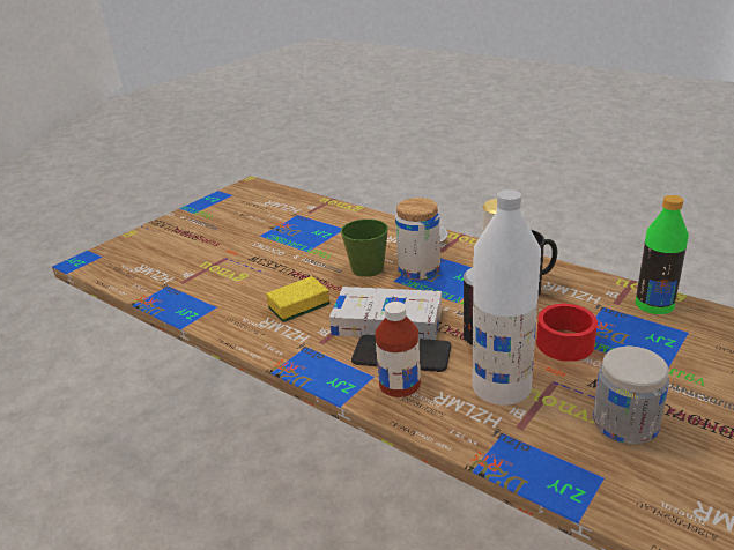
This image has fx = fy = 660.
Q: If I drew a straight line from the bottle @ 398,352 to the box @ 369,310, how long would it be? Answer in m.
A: 0.190
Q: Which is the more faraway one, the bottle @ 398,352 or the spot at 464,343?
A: spot at 464,343
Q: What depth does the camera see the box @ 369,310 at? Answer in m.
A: 1.117
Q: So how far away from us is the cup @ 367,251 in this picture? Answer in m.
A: 1.246
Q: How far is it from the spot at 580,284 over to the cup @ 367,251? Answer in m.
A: 0.402
